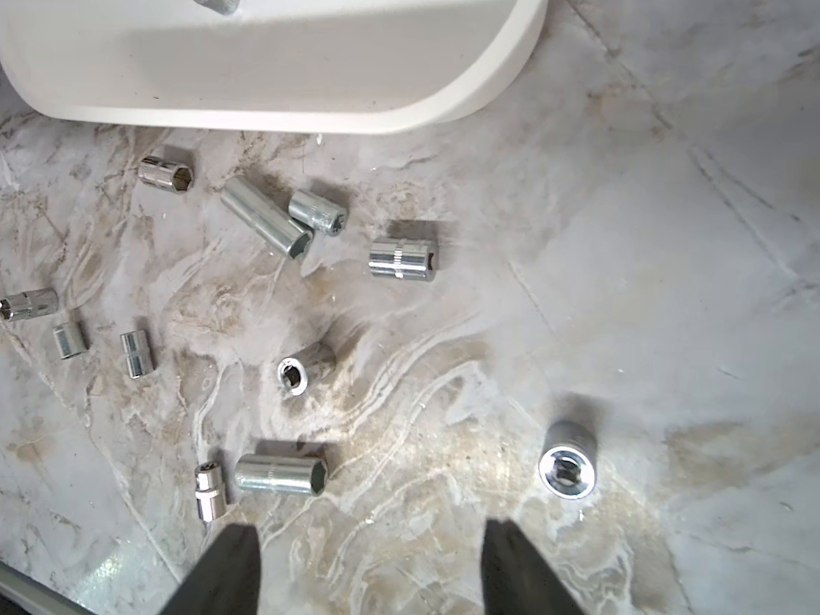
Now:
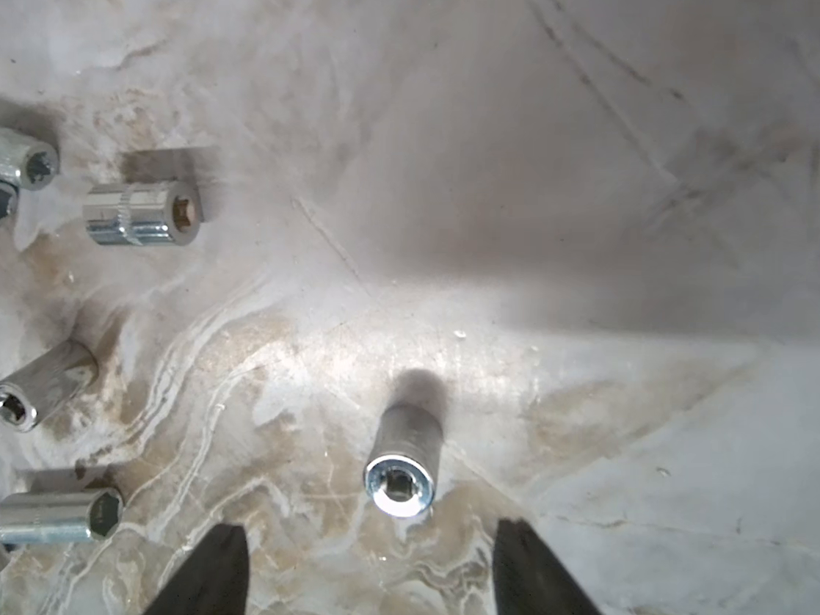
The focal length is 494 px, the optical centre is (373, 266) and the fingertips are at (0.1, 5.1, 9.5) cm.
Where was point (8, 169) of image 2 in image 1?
[325, 222]
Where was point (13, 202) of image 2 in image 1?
[309, 244]
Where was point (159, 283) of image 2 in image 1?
[396, 309]
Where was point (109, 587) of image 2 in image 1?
[296, 548]
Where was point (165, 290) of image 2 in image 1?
[399, 314]
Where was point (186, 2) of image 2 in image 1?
[455, 134]
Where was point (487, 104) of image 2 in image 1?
[654, 212]
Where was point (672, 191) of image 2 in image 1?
[793, 282]
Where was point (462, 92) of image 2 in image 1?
[637, 203]
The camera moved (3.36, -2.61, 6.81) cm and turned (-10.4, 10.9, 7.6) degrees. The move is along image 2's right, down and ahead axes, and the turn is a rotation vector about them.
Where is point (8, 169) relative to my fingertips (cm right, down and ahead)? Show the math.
In image 1: (325, 222)
Lens distortion: small
Without the rotation = (325, 222) rotated by (10.4, -10.9, -7.6) degrees = (212, 139)
Disparity in x = 212 - 8 = 204 px
Pixels from centre = 212 - 373 = -161 px
Depth = (focal length * move right - pixels from centre * move ahead) / disparity = (494 * 3.36 - (-161) * 6.81) / 204 = (1659.84 - (-1096.41)) / 204 = 2756.25 / 204 = 13.5 cm
Right of the camera ~ -10.0 cm
Down from the camera ~ -2.5 cm
Offset = (right, down, depth) - fingertips = (-10.0, -2.5, 13.5) - (0.1, 5.1, 9.5) = (-10.1, -7.6, 4.0) cm
If I closed now, would that point be between the fingertips? no
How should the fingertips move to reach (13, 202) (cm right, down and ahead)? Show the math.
In image 1: (309, 244)
Lens distortion: small
Without the rotation = (309, 244) rotated by (10.4, -10.9, -7.6) degrees = (198, 165)
Disparity in x = 198 - 13 = 185 px
Pixels from centre = 198 - 373 = -175 px
Depth = (focal length * move right - pixels from centre * move ahead) / disparity = (494 * 3.36 - (-175) * 6.81) / 185 = (1659.84 - (-1191.75)) / 185 = 2851.59 / 185 = 15.4 cm
Right of the camera ~ -11.2 cm
Down from the camera ~ -1.8 cm
Offset = (right, down, depth) - fingertips = (-11.2, -1.8, 15.4) - (0.1, 5.1, 9.5) = (-11.3, -6.9, 5.9) cm
If I closed now, would that point be between the fingertips? no
